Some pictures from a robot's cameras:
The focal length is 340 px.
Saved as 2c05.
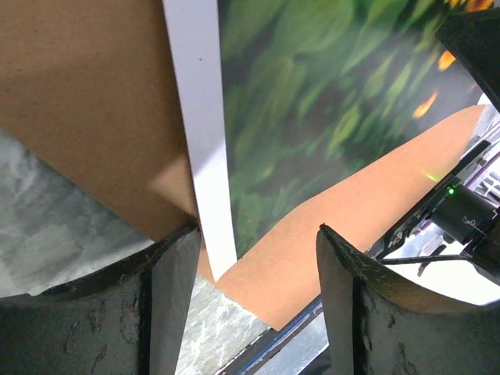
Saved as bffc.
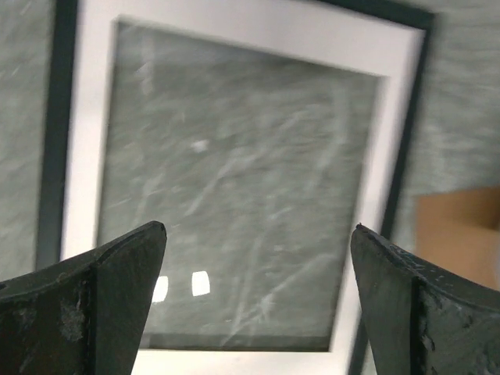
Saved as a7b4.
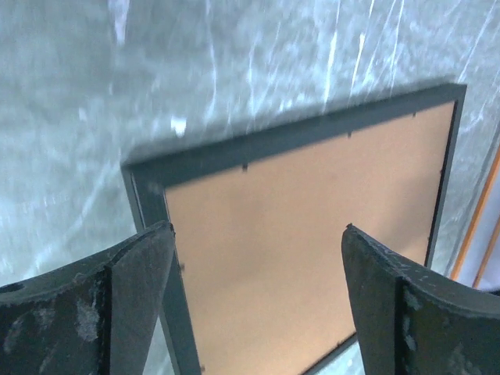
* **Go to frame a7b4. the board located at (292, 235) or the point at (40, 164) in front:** point at (40, 164)
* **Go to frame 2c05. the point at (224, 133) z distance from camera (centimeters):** 12
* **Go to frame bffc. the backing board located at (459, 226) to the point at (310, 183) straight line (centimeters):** 20
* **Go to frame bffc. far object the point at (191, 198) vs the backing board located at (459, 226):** backing board located at (459, 226)
